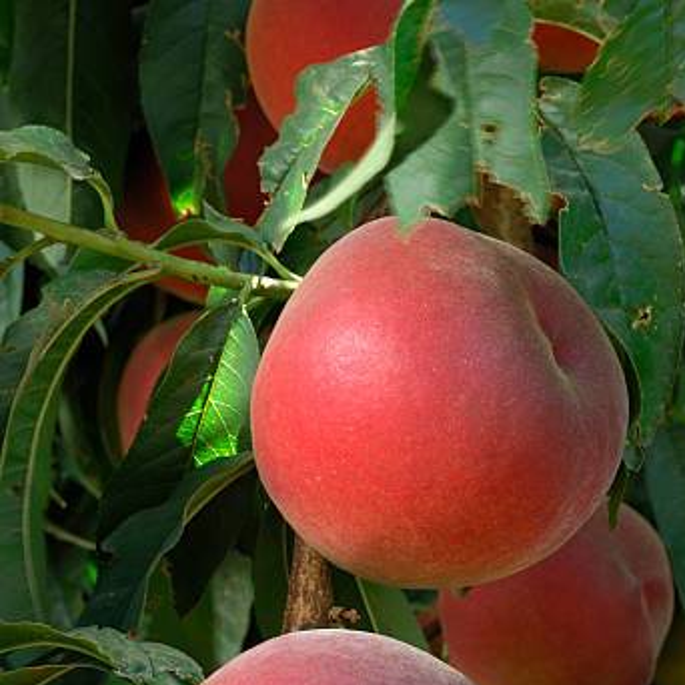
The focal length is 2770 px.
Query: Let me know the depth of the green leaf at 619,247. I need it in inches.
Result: Around 21in.
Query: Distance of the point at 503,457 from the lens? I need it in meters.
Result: I'd say 0.51m.
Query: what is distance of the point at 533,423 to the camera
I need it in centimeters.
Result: Looks like 51cm.
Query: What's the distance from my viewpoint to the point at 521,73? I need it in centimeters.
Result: Its depth is about 41cm.
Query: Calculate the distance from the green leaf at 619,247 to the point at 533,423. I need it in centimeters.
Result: Roughly 4cm.
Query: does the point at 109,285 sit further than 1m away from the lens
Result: no
